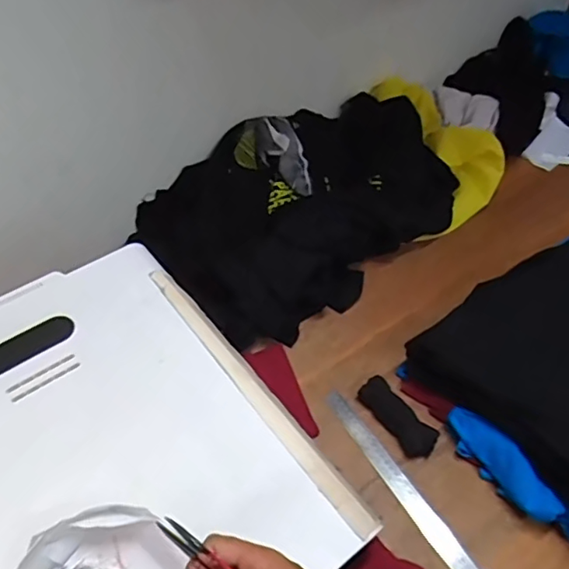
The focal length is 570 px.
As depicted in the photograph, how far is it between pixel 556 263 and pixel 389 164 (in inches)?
14.04

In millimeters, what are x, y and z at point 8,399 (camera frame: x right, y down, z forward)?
(-315, 132, 651)

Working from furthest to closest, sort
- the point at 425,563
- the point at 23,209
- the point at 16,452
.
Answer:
the point at 23,209
the point at 425,563
the point at 16,452

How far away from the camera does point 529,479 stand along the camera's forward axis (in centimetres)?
73.2

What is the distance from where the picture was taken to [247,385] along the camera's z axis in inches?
26.27

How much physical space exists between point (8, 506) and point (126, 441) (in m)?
0.131

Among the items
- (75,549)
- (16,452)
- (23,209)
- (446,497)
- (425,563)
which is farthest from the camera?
(23,209)

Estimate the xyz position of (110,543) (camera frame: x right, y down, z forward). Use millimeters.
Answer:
(-165, 246, 541)

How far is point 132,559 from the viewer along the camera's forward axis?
0.534m

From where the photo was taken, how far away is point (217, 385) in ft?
2.179

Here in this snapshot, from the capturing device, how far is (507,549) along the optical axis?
727 mm

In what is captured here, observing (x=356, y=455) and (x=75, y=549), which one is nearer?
(x=75, y=549)

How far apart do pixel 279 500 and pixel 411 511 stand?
23.7 cm

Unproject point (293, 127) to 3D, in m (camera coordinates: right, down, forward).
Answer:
(0.016, -0.283, 1.024)

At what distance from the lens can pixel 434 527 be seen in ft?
2.398

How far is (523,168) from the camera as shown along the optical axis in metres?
1.191

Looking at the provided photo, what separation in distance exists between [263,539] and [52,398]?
28.7 centimetres

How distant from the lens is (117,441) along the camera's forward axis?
63.2cm

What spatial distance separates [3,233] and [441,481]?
867 mm

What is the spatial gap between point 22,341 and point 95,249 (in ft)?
1.256

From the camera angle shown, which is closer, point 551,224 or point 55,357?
point 55,357

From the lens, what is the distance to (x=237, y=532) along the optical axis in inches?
22.99

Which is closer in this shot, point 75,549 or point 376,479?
point 75,549
